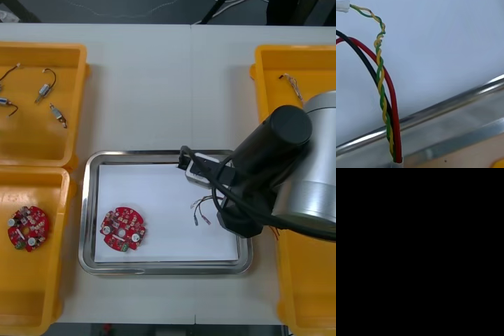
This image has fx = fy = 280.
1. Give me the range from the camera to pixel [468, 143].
about 8.0 in
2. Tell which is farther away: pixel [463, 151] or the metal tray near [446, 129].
pixel [463, 151]
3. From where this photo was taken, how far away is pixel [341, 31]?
about 7.7 in
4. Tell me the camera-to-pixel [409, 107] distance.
about 8.8 in
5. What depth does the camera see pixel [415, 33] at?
about 7.9 in
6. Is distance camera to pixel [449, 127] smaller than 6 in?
no
